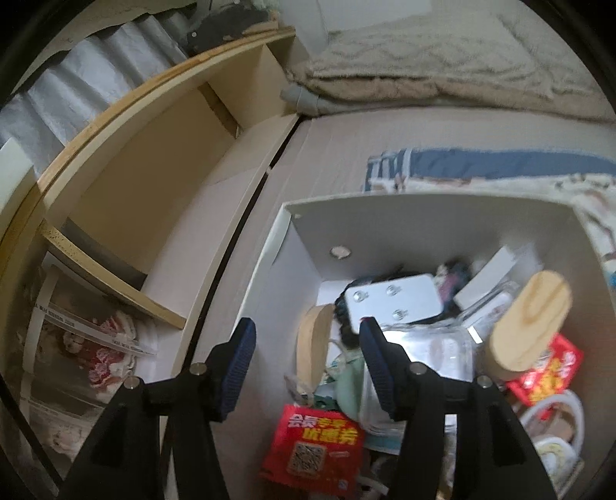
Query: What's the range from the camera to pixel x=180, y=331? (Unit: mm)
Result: 295
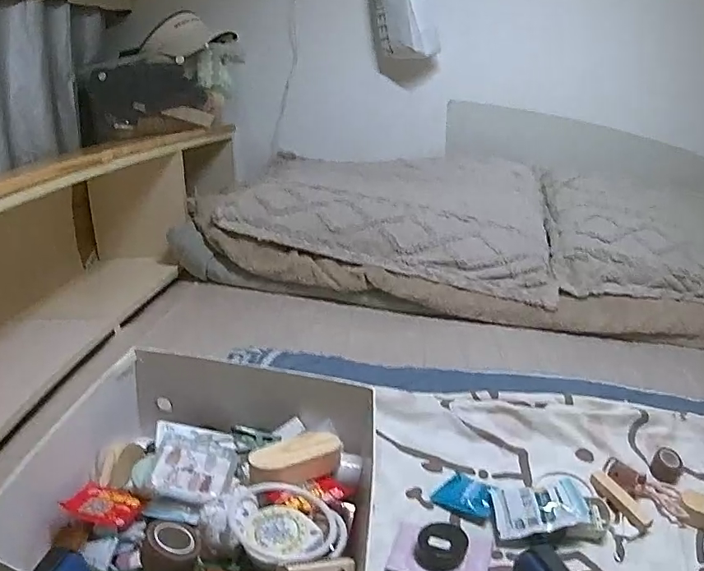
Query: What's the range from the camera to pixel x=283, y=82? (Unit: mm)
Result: 1275
